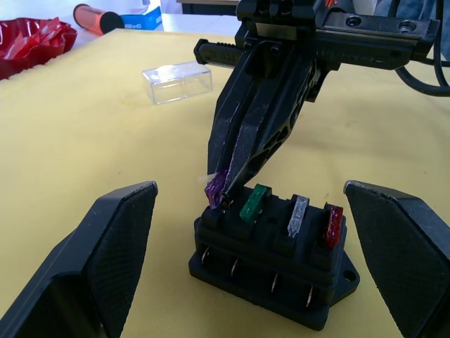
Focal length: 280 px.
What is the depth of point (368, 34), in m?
0.117
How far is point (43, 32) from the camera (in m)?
0.423
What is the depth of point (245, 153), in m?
0.117
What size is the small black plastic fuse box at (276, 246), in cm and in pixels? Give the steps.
Actual span ~ 7.6 cm
Opposite edges: (202, 214), (359, 282)
Span in the image = sqrt((359 - 202)**2 + (282 - 214)**2) = 171 px
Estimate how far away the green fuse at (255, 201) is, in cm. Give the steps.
Actual span ~ 1.8 cm
Opposite edges: (244, 221), (265, 187)
Span in the image = sqrt((265 - 244)**2 + (221 - 187)**2) = 40 px
Depth = focal length * actual span / span in the image = 280 * 1.8 / 40 = 12.6 cm
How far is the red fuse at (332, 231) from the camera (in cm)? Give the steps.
Actual span ~ 1.7 cm
Opposite edges: (329, 249), (338, 206)
Span in the image = sqrt((338 - 329)**2 + (249 - 206)**2) = 44 px
Depth = focal length * actual span / span in the image = 280 * 1.7 / 44 = 10.8 cm
